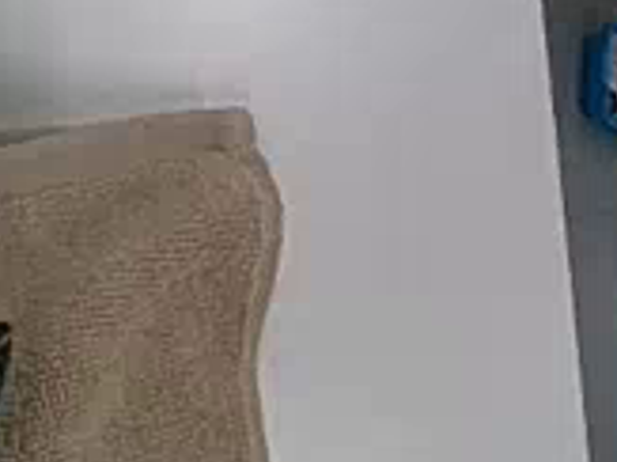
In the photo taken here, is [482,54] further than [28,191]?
Yes

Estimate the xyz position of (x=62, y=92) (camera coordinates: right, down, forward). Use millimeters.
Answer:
(-72, -41, 238)

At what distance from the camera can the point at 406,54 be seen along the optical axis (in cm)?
32.2

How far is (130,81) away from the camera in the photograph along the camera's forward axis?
0.25 metres

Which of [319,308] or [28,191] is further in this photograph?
[319,308]

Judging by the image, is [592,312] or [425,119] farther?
[592,312]

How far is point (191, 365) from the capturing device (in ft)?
0.85

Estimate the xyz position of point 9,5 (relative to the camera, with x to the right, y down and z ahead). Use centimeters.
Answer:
(-8.5, -6.4, 22.8)

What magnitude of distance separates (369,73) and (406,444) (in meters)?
0.14

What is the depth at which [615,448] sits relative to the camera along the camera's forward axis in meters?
1.89

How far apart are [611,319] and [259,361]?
1.76 meters

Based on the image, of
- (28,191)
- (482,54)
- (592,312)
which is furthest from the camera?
(592,312)

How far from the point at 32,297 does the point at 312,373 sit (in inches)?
4.22

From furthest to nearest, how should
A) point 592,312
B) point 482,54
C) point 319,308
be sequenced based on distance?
point 592,312, point 482,54, point 319,308

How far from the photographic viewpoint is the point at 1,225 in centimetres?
22.1

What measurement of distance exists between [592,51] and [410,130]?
1.62 meters

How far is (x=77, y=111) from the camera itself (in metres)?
0.24

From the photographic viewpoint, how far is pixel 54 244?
229 millimetres

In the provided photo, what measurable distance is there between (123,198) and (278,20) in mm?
90

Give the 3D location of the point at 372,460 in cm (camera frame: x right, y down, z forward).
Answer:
(2.4, 8.3, 31.2)

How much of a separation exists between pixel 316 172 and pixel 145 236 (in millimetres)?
76

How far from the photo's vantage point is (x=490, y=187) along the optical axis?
0.35 metres

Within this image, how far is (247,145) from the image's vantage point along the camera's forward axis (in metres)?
0.27
